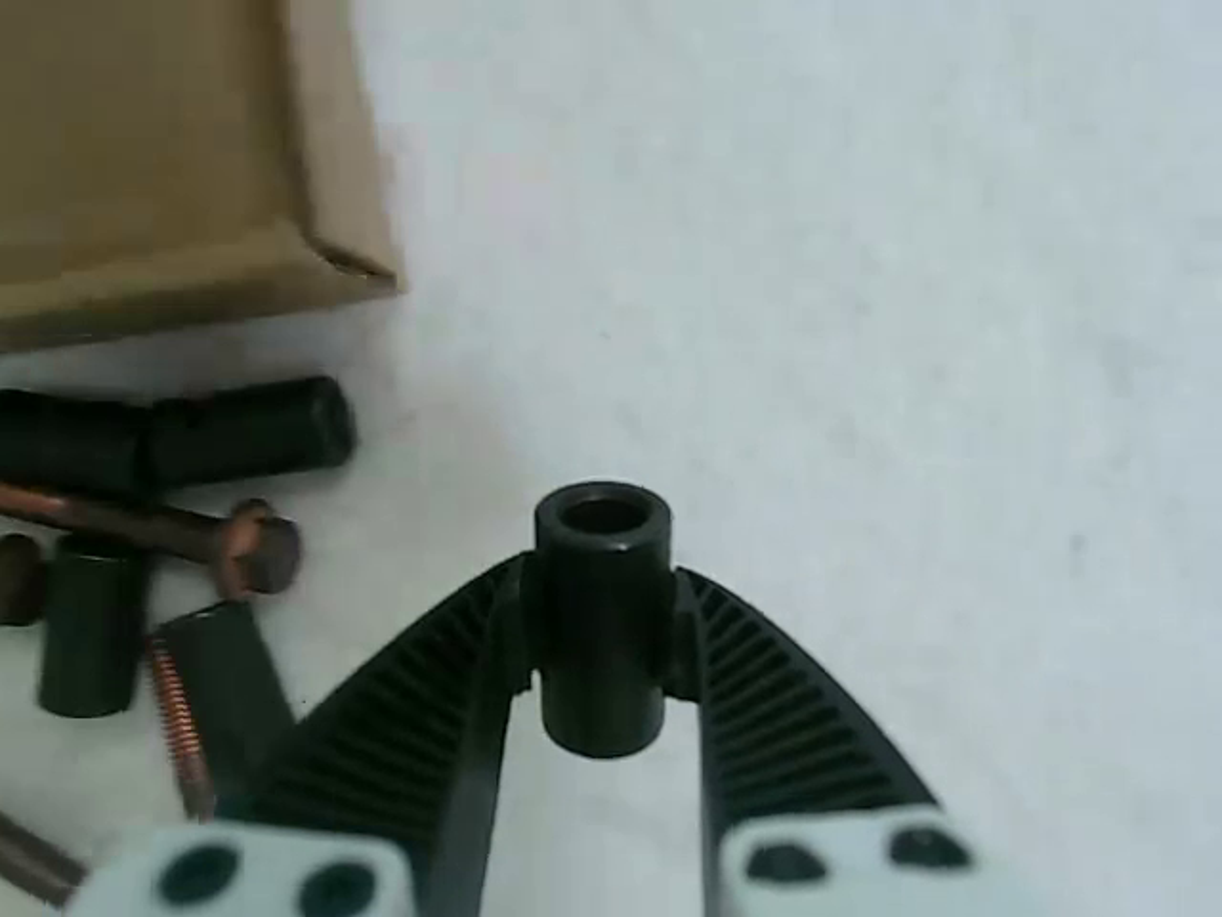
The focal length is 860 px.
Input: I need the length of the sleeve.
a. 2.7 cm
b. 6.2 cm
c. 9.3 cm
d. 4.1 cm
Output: d. 4.1 cm
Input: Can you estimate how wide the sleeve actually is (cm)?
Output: 1.8 cm
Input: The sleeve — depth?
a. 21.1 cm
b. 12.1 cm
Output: b. 12.1 cm
